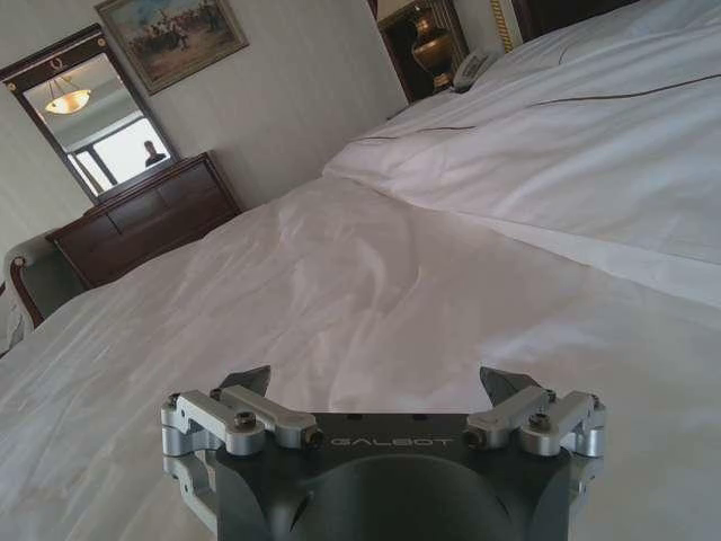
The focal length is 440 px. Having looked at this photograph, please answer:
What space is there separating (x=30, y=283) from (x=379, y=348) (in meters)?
2.920

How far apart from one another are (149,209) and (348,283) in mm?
2613

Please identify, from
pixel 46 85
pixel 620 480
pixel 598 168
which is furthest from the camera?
pixel 46 85

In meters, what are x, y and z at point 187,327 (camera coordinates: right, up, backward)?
(-0.284, -0.090, -0.742)

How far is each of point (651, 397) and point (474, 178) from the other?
1.341ft

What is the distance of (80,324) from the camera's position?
3.752ft

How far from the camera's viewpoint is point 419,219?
76.9 centimetres

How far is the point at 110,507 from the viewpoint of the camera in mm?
420

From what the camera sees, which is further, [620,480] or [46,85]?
[46,85]

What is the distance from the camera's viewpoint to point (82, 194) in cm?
308.8

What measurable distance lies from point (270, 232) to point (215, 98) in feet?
8.088

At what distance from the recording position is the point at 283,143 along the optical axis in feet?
10.909

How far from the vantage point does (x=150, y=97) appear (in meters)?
3.033

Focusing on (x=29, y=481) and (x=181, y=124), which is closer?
(x=29, y=481)

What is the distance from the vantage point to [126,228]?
283.3 cm

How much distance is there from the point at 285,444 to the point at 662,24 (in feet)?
4.420

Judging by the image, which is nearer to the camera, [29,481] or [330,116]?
[29,481]

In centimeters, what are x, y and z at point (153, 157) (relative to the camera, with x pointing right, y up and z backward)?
(-144.5, 83.7, -313.4)

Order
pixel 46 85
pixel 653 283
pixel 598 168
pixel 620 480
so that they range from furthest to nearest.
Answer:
pixel 46 85, pixel 598 168, pixel 653 283, pixel 620 480

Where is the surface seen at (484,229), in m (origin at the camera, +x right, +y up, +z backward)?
(0.172, 0.060, -0.590)

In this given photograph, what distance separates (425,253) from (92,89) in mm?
3193

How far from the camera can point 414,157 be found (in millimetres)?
839

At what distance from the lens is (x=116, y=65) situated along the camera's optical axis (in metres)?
2.911
